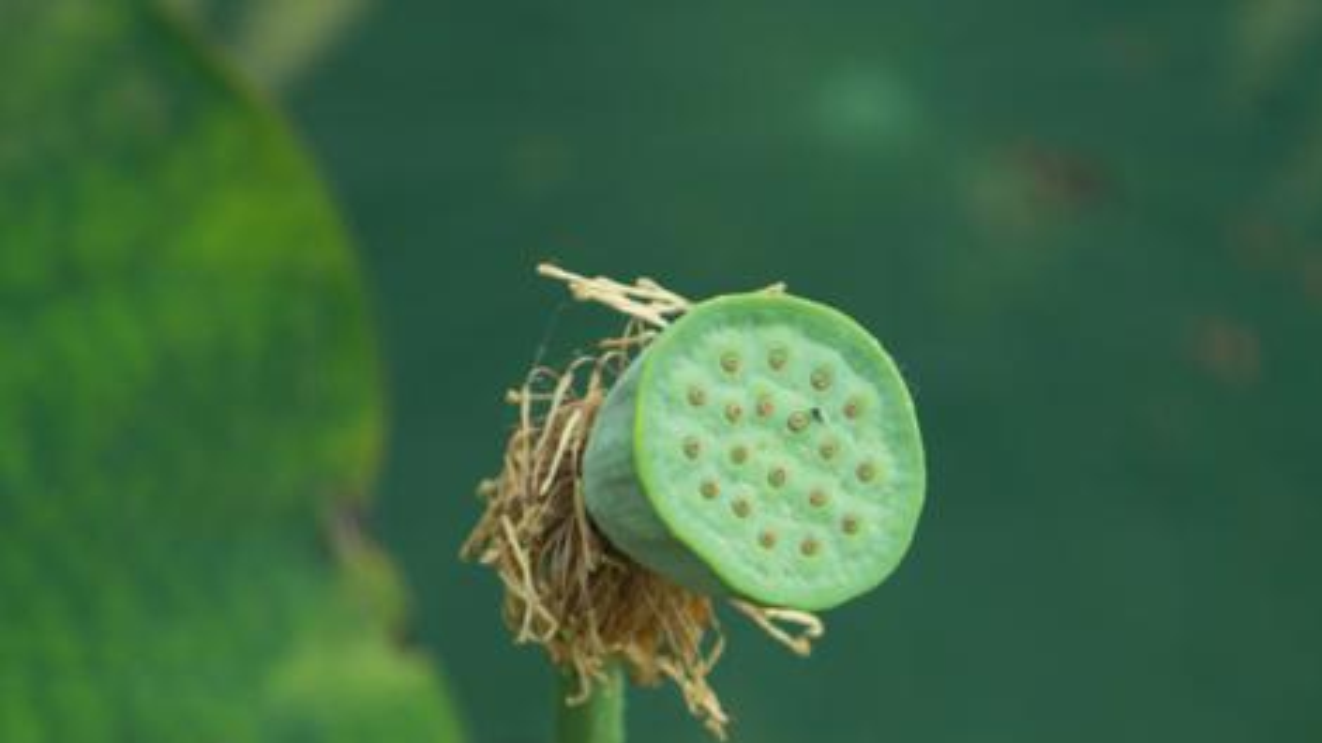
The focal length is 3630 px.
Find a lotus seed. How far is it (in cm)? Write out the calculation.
Pixel: (758, 448)
Edges: (594, 429), (923, 482)
Size in pixels = sqrt((923 - 594)^2 + (482 - 429)^2) = 333 px
True size: about 7.5 cm
Distance = focal length * true size / size in pixels = 3630 * 7.5 / 333 = 81.8 cm
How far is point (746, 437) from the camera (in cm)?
81.8
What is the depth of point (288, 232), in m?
1.136
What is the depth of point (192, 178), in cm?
113.5
